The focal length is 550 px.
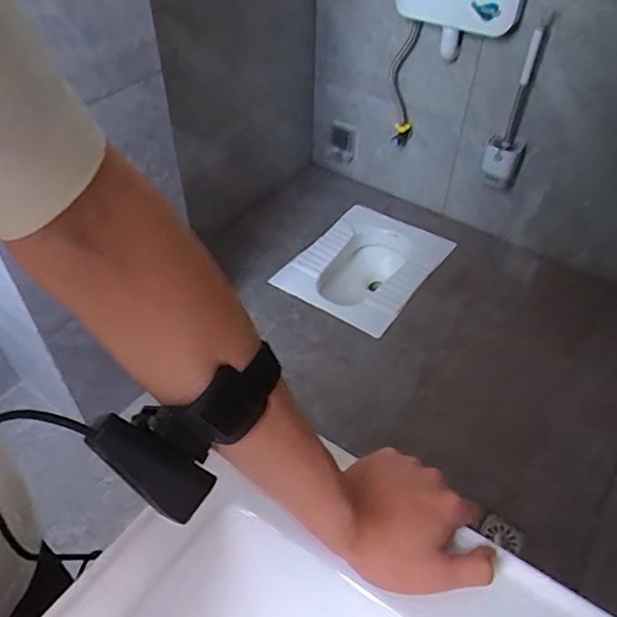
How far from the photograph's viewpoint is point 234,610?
1.322 feet

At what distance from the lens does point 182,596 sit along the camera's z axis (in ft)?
1.34

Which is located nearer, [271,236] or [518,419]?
[518,419]

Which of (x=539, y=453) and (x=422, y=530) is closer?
(x=422, y=530)

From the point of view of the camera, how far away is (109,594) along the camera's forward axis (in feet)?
1.34

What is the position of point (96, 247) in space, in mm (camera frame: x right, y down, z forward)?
(-93, -26, 240)

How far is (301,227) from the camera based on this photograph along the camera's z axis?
1672 mm

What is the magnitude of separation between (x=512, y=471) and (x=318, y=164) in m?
1.06

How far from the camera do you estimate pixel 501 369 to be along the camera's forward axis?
1.44 m

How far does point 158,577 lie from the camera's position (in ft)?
1.34

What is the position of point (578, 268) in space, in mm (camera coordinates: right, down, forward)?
(735, -110, 1496)

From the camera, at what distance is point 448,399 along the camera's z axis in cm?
147.5

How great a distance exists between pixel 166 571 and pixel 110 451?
173 millimetres

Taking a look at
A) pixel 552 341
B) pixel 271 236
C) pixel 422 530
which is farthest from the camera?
pixel 271 236

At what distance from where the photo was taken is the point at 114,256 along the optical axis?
0.804 feet

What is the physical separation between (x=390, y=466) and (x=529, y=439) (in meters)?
1.19

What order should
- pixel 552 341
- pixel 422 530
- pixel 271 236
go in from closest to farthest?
pixel 422 530
pixel 552 341
pixel 271 236

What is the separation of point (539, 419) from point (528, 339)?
0.672 ft

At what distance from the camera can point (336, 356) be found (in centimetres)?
152.4

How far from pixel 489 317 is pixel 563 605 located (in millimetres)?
1195

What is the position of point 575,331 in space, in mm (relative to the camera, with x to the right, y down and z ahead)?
(683, 59, 1404)

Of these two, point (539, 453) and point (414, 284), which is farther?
point (414, 284)

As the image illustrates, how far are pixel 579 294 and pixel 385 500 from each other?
1294 mm
